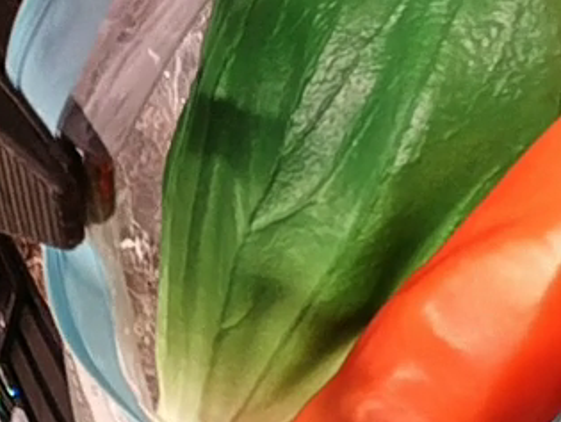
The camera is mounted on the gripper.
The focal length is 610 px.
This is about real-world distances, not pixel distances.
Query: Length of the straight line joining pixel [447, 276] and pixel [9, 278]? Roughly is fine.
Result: approx. 42 cm
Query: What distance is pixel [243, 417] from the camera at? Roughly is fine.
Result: approx. 12 cm
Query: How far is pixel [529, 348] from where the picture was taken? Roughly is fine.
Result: approx. 8 cm
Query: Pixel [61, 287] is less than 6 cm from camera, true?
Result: no
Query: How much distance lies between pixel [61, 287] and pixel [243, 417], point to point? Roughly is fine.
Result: approx. 4 cm
